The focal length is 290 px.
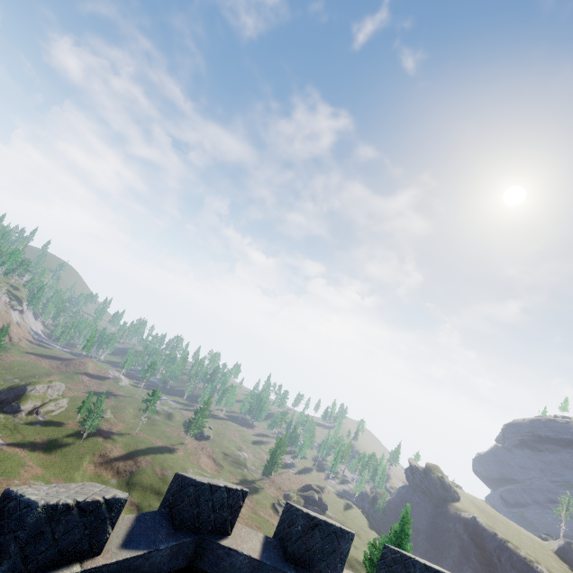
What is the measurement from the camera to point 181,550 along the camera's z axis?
560 centimetres

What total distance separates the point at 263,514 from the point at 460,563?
50.5m

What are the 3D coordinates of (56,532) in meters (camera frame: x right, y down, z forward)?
(-3.27, 3.53, 4.05)

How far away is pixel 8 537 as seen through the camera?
3.86 meters

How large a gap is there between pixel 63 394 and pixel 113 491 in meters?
92.6

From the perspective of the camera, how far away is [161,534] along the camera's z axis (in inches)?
218

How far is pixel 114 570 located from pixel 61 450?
7074 cm

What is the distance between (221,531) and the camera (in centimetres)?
625

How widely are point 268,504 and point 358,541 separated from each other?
78.2 ft

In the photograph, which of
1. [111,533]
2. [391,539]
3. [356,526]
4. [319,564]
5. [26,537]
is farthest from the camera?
[356,526]

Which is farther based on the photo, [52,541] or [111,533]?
[111,533]

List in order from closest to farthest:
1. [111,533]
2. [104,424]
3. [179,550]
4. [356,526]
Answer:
[111,533] → [179,550] → [104,424] → [356,526]

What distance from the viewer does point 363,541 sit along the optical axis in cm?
7058

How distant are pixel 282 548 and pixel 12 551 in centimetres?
535

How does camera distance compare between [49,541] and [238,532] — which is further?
[238,532]

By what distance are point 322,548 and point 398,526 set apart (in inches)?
720

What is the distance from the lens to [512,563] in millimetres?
63771

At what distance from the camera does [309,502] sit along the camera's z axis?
75.8m

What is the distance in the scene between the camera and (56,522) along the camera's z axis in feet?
13.2

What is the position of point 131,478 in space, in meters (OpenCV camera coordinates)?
(-31.43, 39.60, 58.14)

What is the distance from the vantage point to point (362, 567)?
6033cm

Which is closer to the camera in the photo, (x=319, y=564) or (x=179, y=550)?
(x=179, y=550)

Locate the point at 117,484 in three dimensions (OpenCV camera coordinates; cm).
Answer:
(-3322, 3935, 5620)
